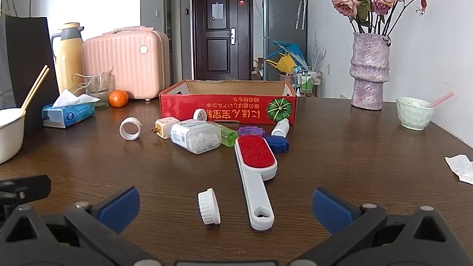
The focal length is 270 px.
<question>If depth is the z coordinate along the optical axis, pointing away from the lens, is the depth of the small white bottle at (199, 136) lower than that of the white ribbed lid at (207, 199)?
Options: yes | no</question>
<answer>no</answer>
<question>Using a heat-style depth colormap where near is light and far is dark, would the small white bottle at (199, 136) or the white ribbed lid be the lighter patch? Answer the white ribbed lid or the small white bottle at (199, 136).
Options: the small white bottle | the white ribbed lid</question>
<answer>the white ribbed lid</answer>
